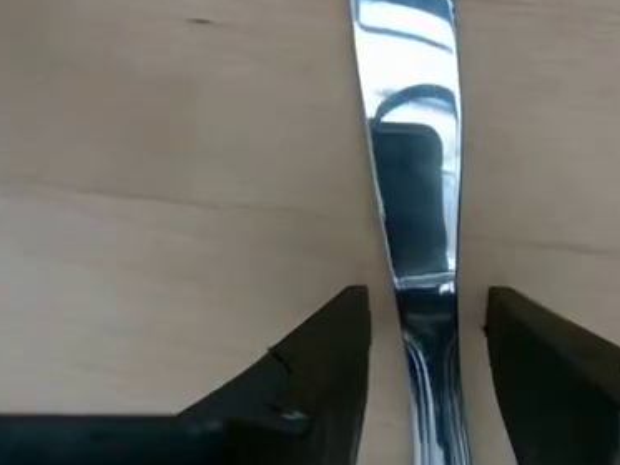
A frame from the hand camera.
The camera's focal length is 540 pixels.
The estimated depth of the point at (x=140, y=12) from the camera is 10.3 centimetres.
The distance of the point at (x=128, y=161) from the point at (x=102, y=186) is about 0.7 centimetres.
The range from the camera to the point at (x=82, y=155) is 10.7 centimetres.
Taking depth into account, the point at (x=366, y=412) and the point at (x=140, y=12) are 8.8 centimetres apart.
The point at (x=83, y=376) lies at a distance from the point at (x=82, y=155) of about 4.4 centimetres.
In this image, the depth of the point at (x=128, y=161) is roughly 10.6 centimetres.
